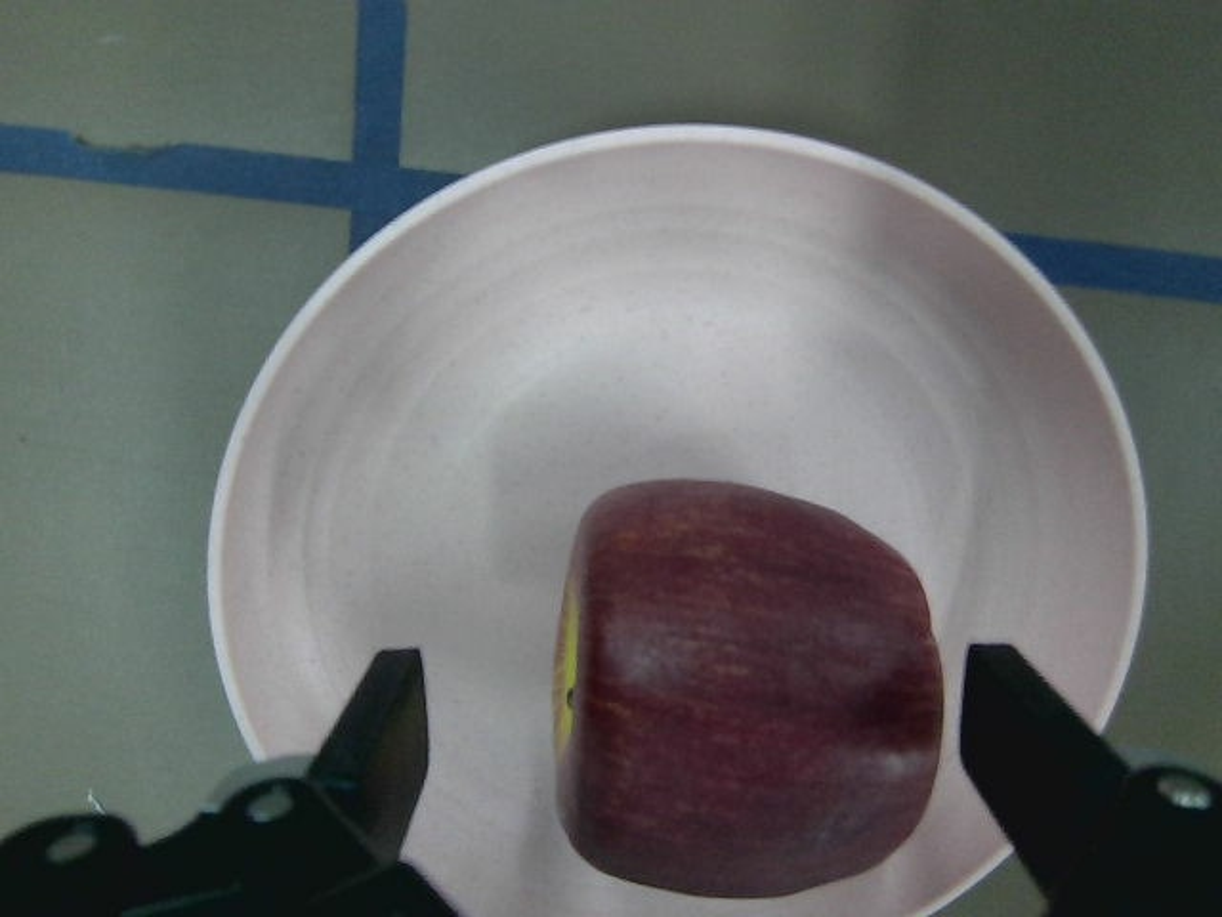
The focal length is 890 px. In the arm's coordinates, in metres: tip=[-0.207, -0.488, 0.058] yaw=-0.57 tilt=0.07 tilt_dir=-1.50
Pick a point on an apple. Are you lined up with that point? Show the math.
Apple: pixel (749, 682)
Going straight down, the gripper lands at: (690, 671)
Gap right in the image ≈ 0.008 m
Gap up in the image ≈ 0.008 m
Image right, in the arm's axes = (cos(yaw), sin(yaw)) = (cos(-0.57), sin(-0.57)) = (0.842, -0.540)
Image up, in the arm's axes = (-sin(yaw), cos(yaw)) = (0.540, 0.842)
Move = gap right · image right + gap up · image up = 0.008 · (0.842, -0.540) + 0.008 · (0.540, 0.842) = (0.011, 0.002) m
Target = tip + move = (-0.207, -0.488) + (0.011, 0.002) = (-0.196, -0.486) m
Length of the move = √(0.011² + 0.002²) = 0.011 m
Lined up (within 0.02 m)? 0.011 < 0.02, so yes
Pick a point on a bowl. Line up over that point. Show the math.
Bowl: pixel (684, 300)
Going straight down, the gripper lands at: (690, 671)
Gap right in the image ≈ 0.004 m
Gap up in the image ≈ 0.061 m
Image right, in the arm's axes = (cos(yaw), sin(yaw)) = (cos(-0.57), sin(-0.57)) = (0.842, -0.540)
Image up, in the arm's axes = (-sin(yaw), cos(yaw)) = (0.540, 0.842)
Move = gap right · image right + gap up · image up = 0.004 · (0.842, -0.540) + 0.061 · (0.540, 0.842) = (0.036, 0.049) m
Target = tip + move = (-0.207, -0.488) + (0.036, 0.049) = (-0.171, -0.439) m
Length of the move = √(0.036² + 0.049²) = 0.061 m
Lined up already (within 0.02 m)? 0.061 ≥ 0.02, so no
